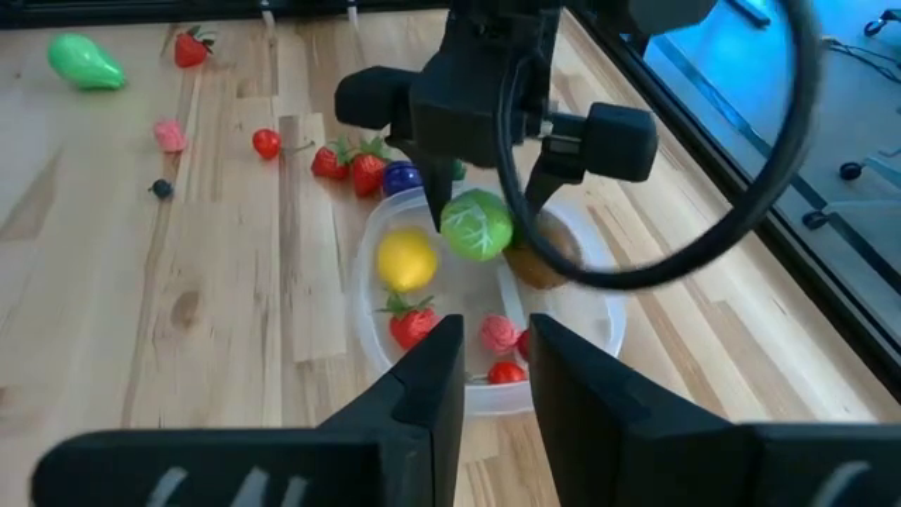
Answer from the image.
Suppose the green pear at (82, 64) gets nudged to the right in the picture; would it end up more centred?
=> Yes
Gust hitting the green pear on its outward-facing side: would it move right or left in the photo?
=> Right
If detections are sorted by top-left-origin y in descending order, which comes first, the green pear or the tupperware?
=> The tupperware
